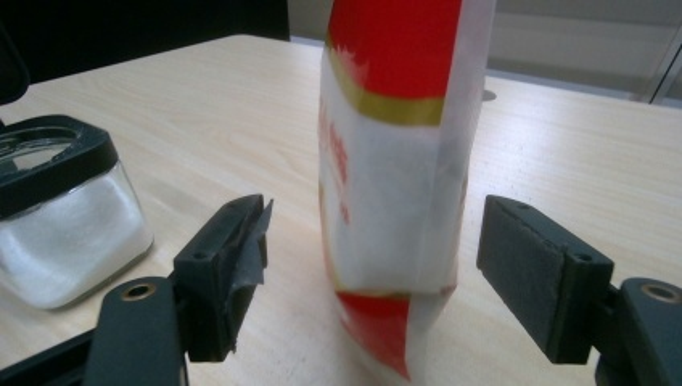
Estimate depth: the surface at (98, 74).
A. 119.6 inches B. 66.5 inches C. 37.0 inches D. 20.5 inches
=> D
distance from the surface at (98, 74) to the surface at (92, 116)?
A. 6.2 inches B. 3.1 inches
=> A
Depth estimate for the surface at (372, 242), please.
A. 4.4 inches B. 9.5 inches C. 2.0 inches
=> A
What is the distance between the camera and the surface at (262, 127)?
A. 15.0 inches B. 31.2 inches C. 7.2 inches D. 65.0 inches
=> A
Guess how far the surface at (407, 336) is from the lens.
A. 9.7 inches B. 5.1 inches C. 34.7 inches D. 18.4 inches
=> B
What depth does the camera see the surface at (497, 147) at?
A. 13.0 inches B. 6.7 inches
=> A
